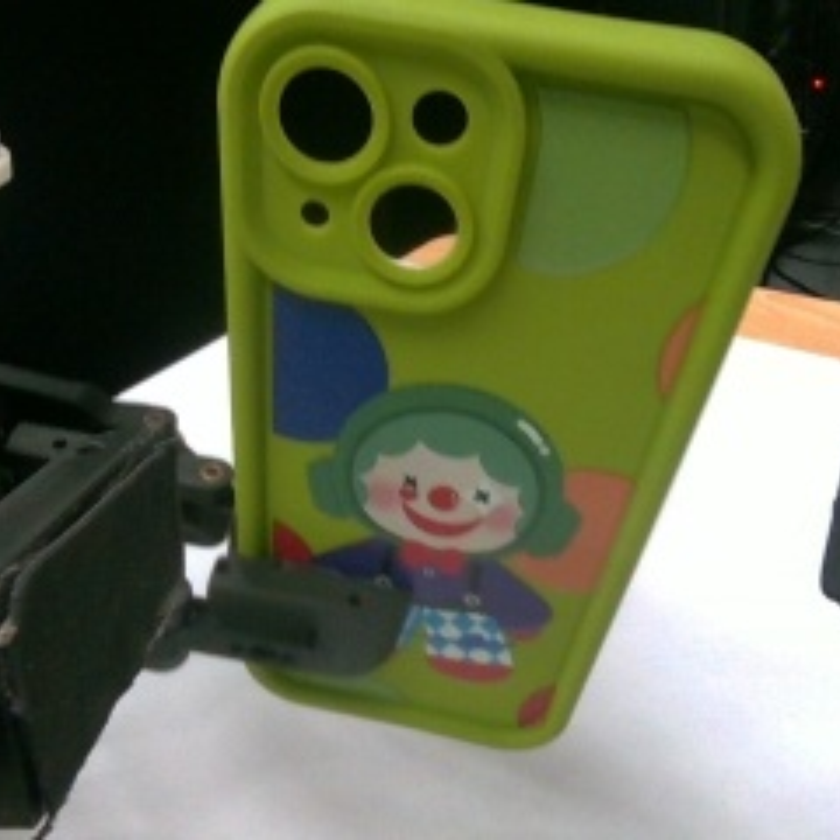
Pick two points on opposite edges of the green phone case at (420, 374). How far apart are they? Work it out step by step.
Actual size ≈ 7.6 cm
Opposite edges: (232, 374), (715, 374)
Apparent size = 715 − 232 = 483 px
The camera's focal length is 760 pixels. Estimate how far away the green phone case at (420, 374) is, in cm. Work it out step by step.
Distance from the camera = focal length × actual size ÷ apparent size = 760 × 7.6 ÷ 483 = 12.0 cm
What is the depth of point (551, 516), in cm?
13.4
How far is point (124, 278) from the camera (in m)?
1.150
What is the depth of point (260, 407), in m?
0.130
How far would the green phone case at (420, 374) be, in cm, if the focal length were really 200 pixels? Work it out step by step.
Distance from the camera = focal length × actual size ÷ apparent size = 200 × 7.6 ÷ 483 = 3.1 cm
